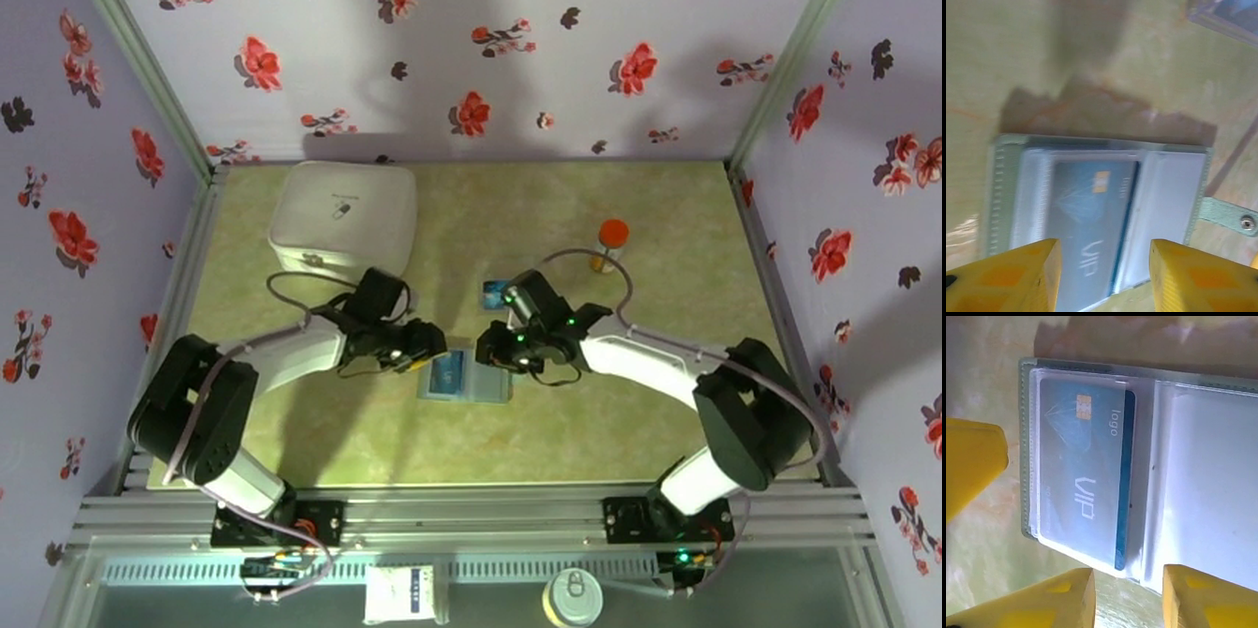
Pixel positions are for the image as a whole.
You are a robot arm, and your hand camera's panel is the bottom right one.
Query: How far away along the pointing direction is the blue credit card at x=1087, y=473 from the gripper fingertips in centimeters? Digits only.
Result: 7.9
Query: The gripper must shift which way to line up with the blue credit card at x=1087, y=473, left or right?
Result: left
